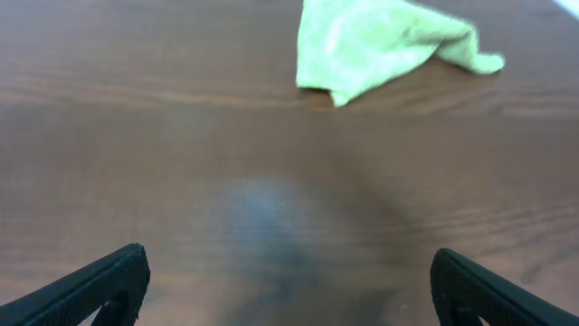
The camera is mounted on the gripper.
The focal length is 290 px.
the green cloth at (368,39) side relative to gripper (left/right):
Right
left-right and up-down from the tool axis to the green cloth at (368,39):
3.4 in to the right; 2.4 in up
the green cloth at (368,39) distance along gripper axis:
10.6 in
